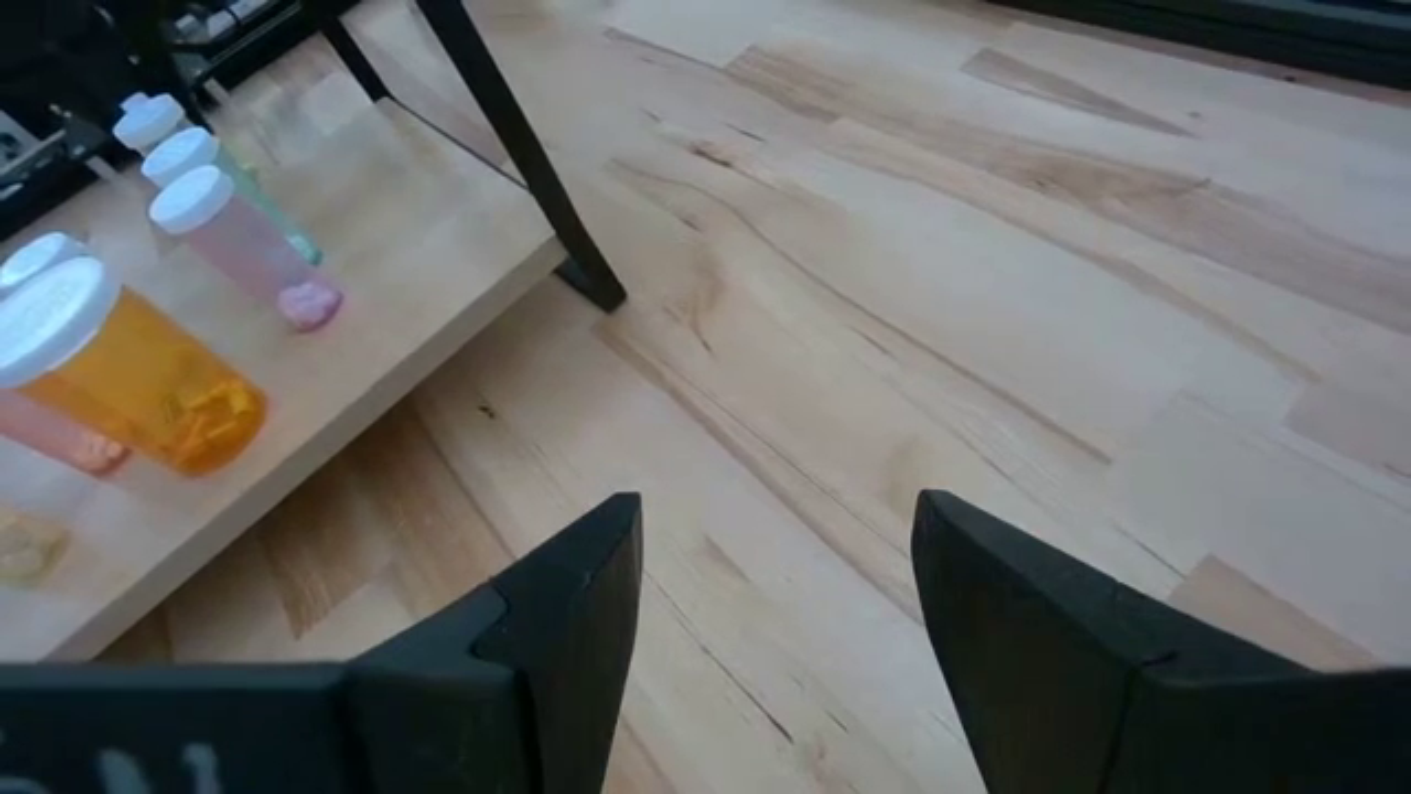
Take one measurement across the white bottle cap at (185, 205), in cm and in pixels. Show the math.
Actual size ≈ 2.6 cm
Edge pixels: (163, 228), (219, 172)
Size in the image = sqrt((219 - 163)^2 + (228 - 172)^2) = 79 px
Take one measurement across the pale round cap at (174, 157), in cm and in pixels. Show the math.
Actual size ≈ 2.9 cm
Edge pixels: (142, 173), (215, 138)
Size in the image = sqrt((215 - 142)^2 + (173 - 138)^2) = 81 px
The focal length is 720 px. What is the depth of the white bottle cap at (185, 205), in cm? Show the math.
Distance from the camera = focal length * actual size / size in the image = 720 * 2.6 / 79 = 23.7 cm
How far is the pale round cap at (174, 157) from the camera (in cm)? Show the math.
Distance from the camera = focal length * actual size / size in the image = 720 * 2.9 / 81 = 25.8 cm
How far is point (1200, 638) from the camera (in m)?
0.062
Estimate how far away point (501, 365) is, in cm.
29.8
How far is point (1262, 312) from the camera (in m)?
0.212
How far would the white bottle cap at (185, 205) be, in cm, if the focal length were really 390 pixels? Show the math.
Distance from the camera = focal length * actual size / size in the image = 390 * 2.6 / 79 = 12.8 cm
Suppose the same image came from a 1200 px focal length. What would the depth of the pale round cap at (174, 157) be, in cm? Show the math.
Distance from the camera = focal length * actual size / size in the image = 1200 * 2.9 / 81 = 43.0 cm
